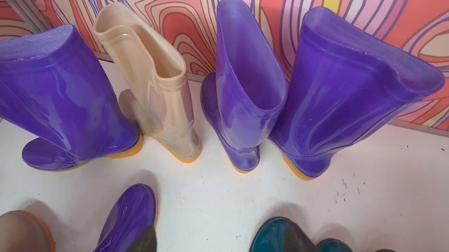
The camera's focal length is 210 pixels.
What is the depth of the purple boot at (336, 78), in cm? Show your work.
Physical span ≈ 14.2 cm
Edges: (301, 30), (374, 131)
Span in pixels = √((374 - 301)² + (131 - 30)²) = 125 px
Distance = focal length · physical span / span in pixels = 210 · 14.2 / 125 = 23.9 cm
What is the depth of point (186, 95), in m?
0.250
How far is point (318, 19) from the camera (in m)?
0.253
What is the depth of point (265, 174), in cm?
43.5
